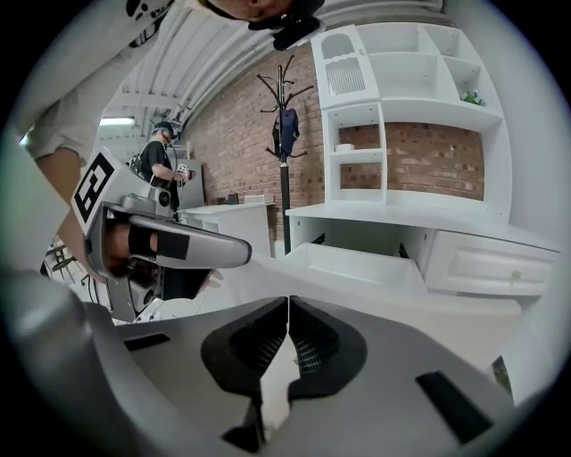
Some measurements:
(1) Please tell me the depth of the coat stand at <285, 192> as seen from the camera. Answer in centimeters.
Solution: 83.0 cm
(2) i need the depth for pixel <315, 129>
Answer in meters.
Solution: 0.922 m
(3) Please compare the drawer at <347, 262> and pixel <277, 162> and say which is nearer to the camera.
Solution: The drawer at <347, 262>
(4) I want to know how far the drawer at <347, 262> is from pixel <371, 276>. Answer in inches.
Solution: 3.4 in
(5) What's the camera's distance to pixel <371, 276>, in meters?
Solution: 0.363 m
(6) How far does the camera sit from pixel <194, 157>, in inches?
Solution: 87.1 in
